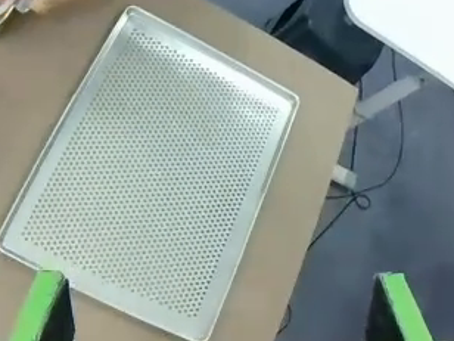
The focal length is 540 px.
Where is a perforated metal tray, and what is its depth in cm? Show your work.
Pixel: (139, 202)
Endpoints: (58, 124), (253, 221)
Size in pixels = sqrt((253 - 58)**2 + (221 - 124)**2) = 218 px
Real size ~ 30.6 cm
Depth = focal length * real size / size in pixels = 540 * 30.6 / 218 = 75.8 cm
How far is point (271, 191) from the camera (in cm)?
78.5
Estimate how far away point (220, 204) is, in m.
0.75
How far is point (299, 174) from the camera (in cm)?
81.1
